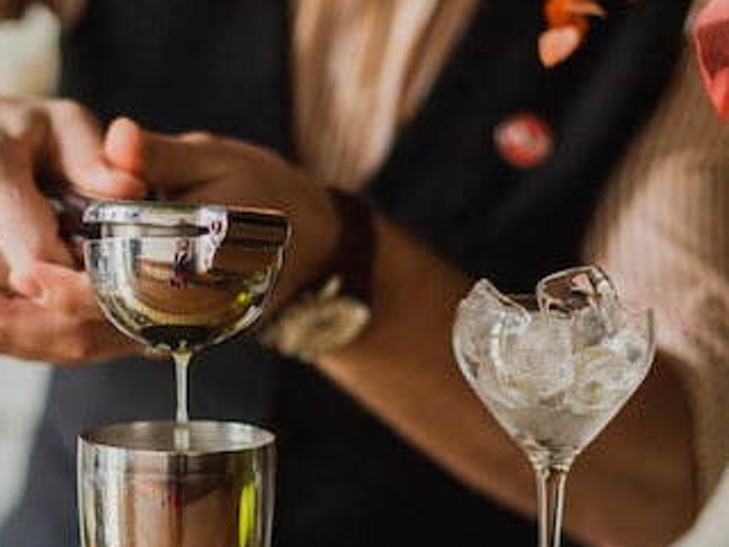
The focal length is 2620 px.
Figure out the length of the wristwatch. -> Approximately 8.3 cm
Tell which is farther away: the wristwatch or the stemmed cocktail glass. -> The wristwatch
